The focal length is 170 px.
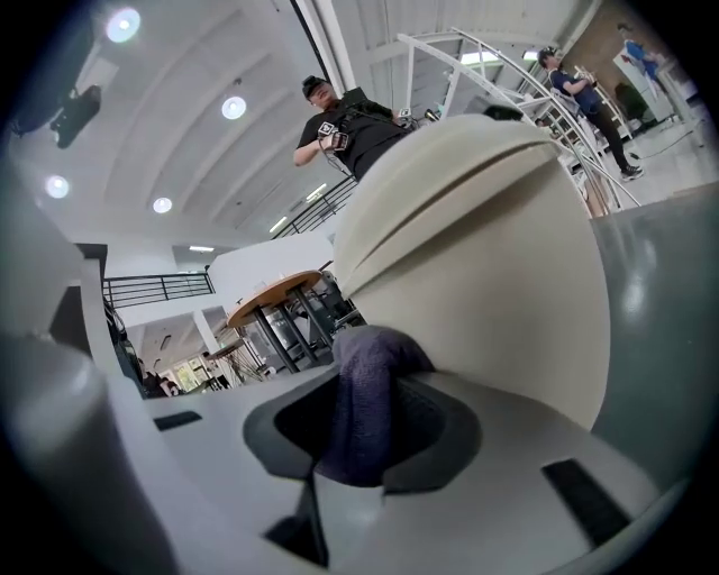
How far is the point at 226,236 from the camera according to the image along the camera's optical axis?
5845mm

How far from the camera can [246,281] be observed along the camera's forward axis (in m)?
3.961

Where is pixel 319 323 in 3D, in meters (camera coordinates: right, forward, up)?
(-0.378, 1.477, -0.376)

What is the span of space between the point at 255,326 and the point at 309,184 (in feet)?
21.585

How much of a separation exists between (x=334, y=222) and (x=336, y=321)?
156.23 inches

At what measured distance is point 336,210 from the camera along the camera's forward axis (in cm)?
517.5

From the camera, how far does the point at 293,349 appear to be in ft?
7.295

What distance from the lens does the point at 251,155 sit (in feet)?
13.025

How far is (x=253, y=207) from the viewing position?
588.7cm

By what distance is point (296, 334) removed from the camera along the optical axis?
168.8 cm

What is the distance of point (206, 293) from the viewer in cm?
414.6

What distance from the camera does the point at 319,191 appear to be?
23.803ft

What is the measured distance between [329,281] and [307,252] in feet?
4.024

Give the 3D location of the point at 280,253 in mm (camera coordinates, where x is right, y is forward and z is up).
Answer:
(-1943, 3791, 697)

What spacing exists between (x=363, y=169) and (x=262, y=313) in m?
1.335

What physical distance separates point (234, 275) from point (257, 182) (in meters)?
3.564

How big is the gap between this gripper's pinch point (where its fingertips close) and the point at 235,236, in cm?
857.0

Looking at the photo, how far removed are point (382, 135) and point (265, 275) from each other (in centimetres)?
404.4

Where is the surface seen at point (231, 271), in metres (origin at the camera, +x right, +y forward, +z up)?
(-3.656, 4.094, 0.314)
